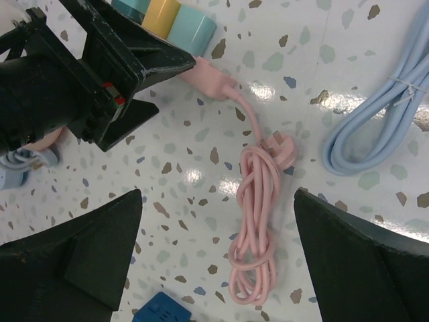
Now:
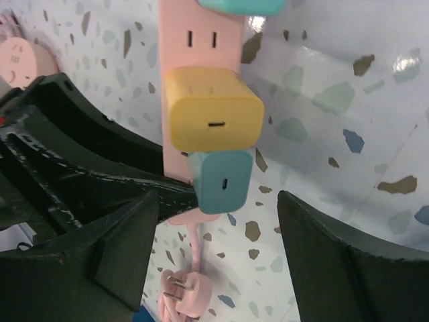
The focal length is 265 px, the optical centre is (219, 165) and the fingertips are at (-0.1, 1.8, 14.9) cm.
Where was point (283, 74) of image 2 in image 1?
[242, 57]
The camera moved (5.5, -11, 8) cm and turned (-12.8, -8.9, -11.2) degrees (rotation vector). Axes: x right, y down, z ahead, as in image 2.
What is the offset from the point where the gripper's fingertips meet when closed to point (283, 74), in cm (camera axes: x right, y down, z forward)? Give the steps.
Match in image 1: (242, 57)
Lens distortion: small
Without the rotation = (242, 57) rotated by (12.8, 8.9, 11.2) degrees = (321, -13)
Shift in y = -13 − 74 = -87 px
Pixels from centre = -13 − 165 = -178 px
Depth = (focal length × move down − pixels from centre × move ahead) ÷ shift = (265 × (-11) − (-178) × 8) ÷ (-87) = (-2915 − (-1424)) ÷ (-87) = -1491 ÷ (-87) = 17.1 cm
Right of the camera = (x − centre x) × depth ÷ focal length = (283 − 219) × 17.1 ÷ 265 = 4.1 cm
Down from the camera = (y − centre y) × depth ÷ focal length = (74 − 165) × 17.1 ÷ 265 = -5.9 cm
Offset = (right, down, depth) − fingertips = (4.1, -5.9, 17.1) − (-0.1, 1.8, 14.9) = (4.2, -7.7, 2.2) cm
Between the fingers? no
